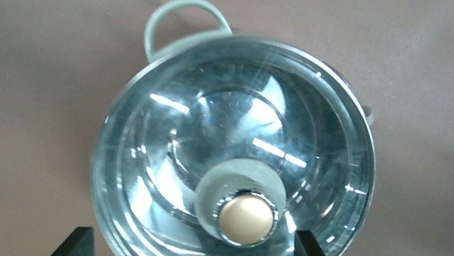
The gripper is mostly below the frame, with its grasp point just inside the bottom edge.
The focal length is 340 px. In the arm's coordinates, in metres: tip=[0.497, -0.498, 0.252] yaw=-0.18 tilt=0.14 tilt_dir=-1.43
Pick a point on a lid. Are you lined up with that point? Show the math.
Lid: at (237, 103)
Going straight down, the gripper lands at: (196, 181)
Gap right in the image ≈ 0.044 m
Gap up in the image ≈ 0.033 m
Image right, in the arm's axes = (cos(yaw), sin(yaw)) = (cos(-0.18), sin(-0.18)) = (0.984, -0.179)
Image up, in the arm's axes = (-sin(yaw), cos(yaw)) = (0.179, 0.984)
Move = gap right · image right + gap up · image up = 0.044 · (0.984, -0.179) + 0.033 · (0.179, 0.984) = (0.049, 0.025) m
Target = tip + move = (0.497, -0.498) + (0.049, 0.025) = (0.546, -0.473) m
Distance to move = √(0.049² + 0.025²) = 0.055 m
Lined up (within 0.02 m)? 0.055 ≥ 0.02, so no
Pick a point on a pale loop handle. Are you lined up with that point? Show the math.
Pale loop handle: at (183, 2)
Going straight down, the gripper lands at: (196, 181)
Gap right in the image ≈ -0.012 m
Gap up in the image ≈ 0.142 m
Image right, in the arm's axes = (cos(yaw), sin(yaw)) = (cos(-0.18), sin(-0.18)) = (0.984, -0.179)
Image up, in the arm's axes = (-sin(yaw), cos(yaw)) = (0.179, 0.984)
Move = gap right · image right + gap up · image up = -0.012 · (0.984, -0.179) + 0.142 · (0.179, 0.984) = (0.014, 0.142) m
Target = tip + move = (0.497, -0.498) + (0.014, 0.142) = (0.511, -0.356) m
Distance to move = √(0.014² + 0.142²) = 0.143 m
Lined up (within 0.02 m)? 0.143 ≥ 0.02, so no
